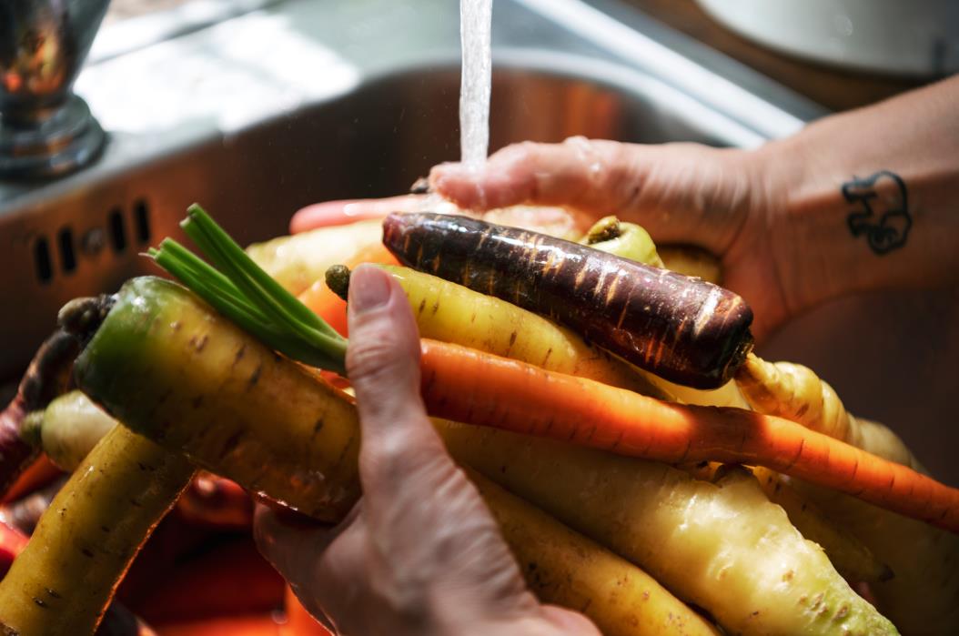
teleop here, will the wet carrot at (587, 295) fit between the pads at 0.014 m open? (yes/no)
No
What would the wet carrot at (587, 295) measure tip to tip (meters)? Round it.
0.13
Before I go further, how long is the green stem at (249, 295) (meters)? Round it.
0.06
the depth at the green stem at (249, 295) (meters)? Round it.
0.42
